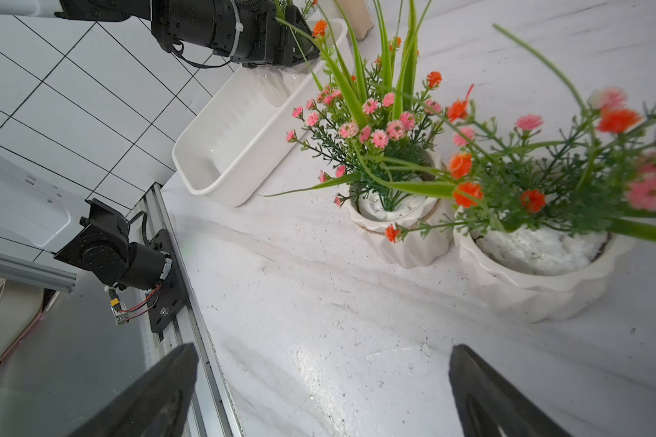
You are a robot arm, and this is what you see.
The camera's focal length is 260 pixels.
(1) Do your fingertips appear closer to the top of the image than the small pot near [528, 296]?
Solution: No.
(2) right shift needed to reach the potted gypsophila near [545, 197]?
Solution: Yes.
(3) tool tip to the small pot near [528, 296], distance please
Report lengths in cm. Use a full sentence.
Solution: The separation between the fingertips and the small pot near [528, 296] measures 13.1 centimeters.
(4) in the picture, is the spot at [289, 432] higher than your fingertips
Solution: No.
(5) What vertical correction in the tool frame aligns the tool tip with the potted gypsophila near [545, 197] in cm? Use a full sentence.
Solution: In the tool frame, the up-or-down offset from the tool line to the potted gypsophila near [545, 197] is 3.9 centimeters up.
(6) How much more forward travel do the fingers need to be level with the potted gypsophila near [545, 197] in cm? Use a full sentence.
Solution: Measured along the approach axis, the fingertips are short of the potted gypsophila near [545, 197] by 4.9 centimeters.
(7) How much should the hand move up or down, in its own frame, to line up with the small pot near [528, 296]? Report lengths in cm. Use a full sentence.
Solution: For the arm to point straight at the small pot near [528, 296], its up/down shift in gripper coordinates is 2.0 centimeters down.
